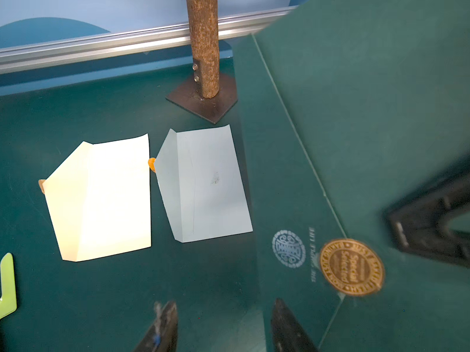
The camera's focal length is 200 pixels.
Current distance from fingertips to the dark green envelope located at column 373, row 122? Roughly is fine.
I estimate 10 cm.
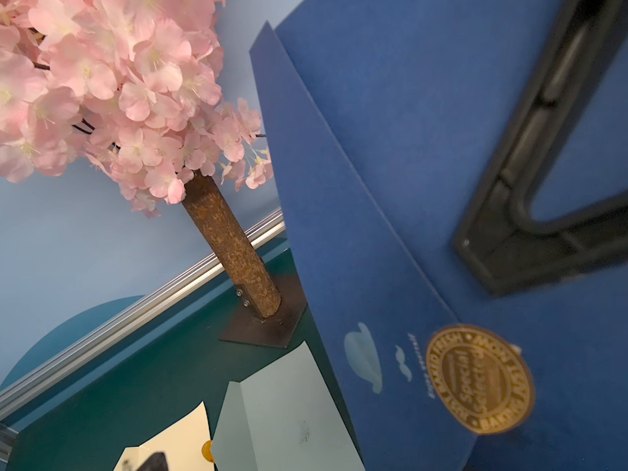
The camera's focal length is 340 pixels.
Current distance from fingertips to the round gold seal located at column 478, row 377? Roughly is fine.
I estimate 5 cm.
